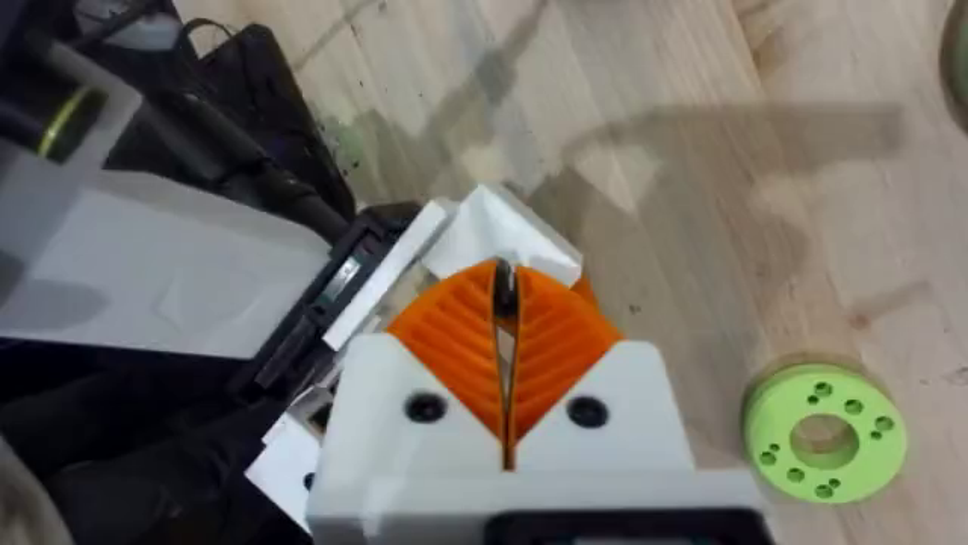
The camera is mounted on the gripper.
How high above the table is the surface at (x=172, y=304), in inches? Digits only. 9.1
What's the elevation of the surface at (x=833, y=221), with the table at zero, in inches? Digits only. 0.0
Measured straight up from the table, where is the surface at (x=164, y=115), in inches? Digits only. 7.2
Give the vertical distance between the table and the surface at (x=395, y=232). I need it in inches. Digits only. 7.2
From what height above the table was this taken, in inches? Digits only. 14.5
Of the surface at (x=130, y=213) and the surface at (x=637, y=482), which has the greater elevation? surface at (x=637, y=482)
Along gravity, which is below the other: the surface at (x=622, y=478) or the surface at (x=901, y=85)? surface at (x=901, y=85)
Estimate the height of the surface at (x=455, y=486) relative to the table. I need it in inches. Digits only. 11.9
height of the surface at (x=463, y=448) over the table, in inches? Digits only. 11.6
